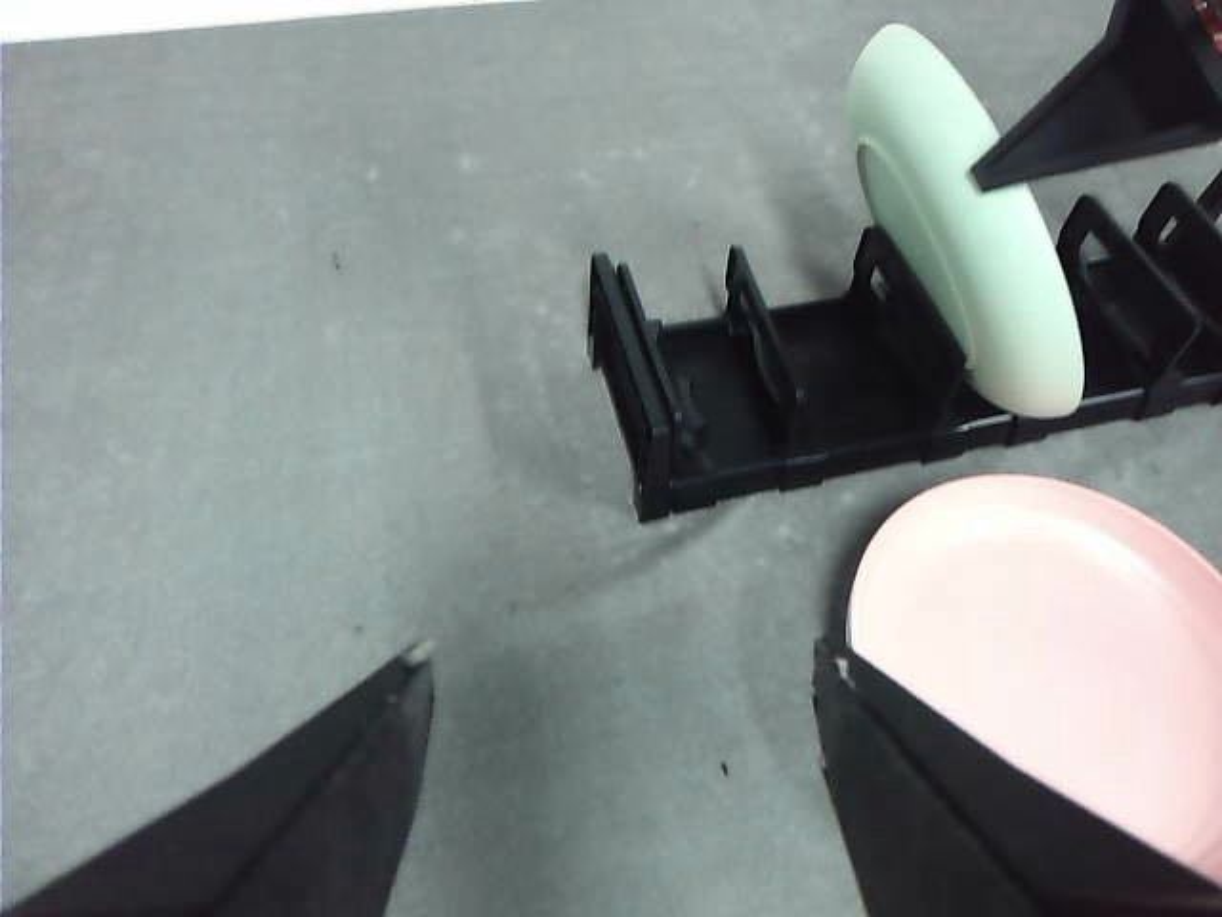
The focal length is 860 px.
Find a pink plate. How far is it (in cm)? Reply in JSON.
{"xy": [1051, 612], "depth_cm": 43.2}
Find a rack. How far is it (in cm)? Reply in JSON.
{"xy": [764, 409], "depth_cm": 48.0}
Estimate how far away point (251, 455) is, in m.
0.46
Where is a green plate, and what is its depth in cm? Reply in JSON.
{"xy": [965, 230], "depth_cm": 34.5}
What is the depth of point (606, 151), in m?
0.62
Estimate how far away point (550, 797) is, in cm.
37.3
